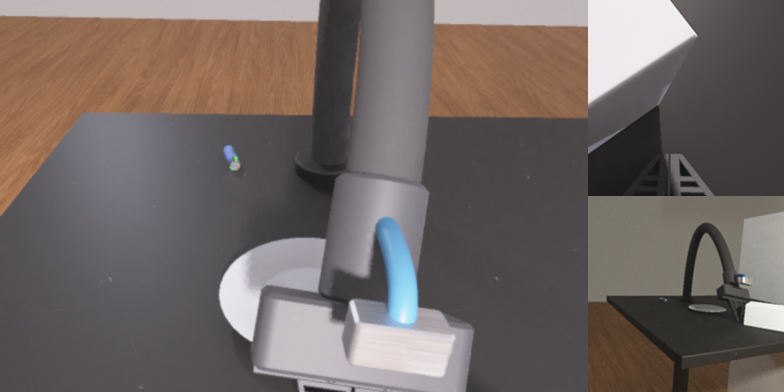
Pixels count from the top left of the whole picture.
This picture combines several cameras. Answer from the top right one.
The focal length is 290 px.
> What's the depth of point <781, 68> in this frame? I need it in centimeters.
Depth: 16.6 cm.
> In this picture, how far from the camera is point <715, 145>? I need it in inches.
It's 5.8 in away.
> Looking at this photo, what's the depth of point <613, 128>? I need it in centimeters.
Roughly 11.5 cm from the viewpoint.
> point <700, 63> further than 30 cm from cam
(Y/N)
N
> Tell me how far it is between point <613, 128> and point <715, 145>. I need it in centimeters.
Roughly 5.5 cm.
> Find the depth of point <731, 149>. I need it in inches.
Somewhere near 5.8 in.
